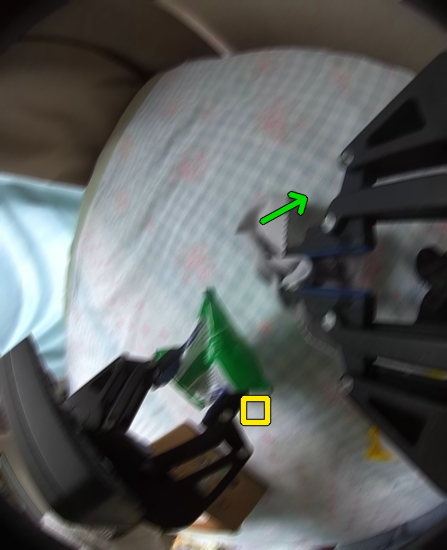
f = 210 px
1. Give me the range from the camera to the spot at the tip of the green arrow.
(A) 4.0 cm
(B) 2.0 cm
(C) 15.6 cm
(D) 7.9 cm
(C)
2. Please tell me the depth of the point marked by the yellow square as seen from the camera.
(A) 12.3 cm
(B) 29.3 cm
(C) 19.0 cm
(C)
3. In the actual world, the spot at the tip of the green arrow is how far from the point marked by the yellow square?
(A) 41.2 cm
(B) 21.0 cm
(B)
